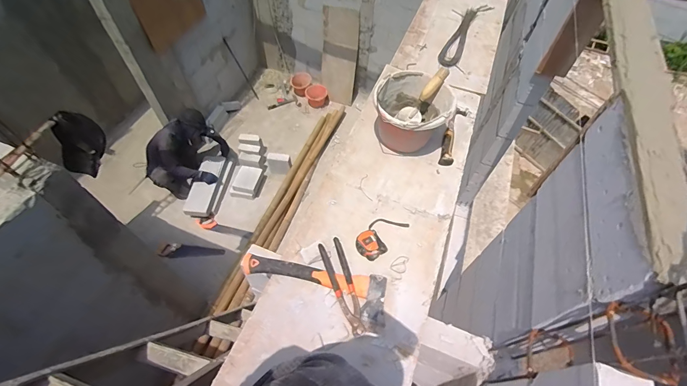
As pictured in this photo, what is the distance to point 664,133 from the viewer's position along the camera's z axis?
1.868 ft

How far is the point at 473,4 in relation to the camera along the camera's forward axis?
5.356ft

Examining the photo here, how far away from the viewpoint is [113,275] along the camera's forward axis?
1577 mm

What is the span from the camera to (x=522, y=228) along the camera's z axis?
0.924 metres

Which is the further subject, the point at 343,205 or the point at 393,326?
the point at 343,205

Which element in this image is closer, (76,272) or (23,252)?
(23,252)

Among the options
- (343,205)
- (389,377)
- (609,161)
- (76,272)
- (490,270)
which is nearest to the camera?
(609,161)

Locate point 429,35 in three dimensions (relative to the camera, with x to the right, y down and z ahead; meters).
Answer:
(0.377, -0.691, 1.467)

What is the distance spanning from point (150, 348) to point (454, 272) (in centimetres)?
149.4

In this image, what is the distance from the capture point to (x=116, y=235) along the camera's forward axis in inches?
61.13

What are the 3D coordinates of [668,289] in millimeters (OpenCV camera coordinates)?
(407, 121, 418)

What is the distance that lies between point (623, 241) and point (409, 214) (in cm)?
49.2

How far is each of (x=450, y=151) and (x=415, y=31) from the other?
720 millimetres

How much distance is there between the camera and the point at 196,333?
70.17 inches

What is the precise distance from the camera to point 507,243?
1000 mm

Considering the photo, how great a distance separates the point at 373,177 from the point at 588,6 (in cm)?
89.4

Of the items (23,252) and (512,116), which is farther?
(512,116)

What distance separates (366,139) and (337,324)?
0.577 m

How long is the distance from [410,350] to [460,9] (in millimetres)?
1550

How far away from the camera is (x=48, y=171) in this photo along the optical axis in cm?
121.1

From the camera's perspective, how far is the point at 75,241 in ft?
4.380

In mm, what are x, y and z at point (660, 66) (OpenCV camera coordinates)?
(642, -257, 676)

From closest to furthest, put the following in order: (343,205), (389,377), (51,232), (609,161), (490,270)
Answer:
(609,161), (389,377), (343,205), (490,270), (51,232)
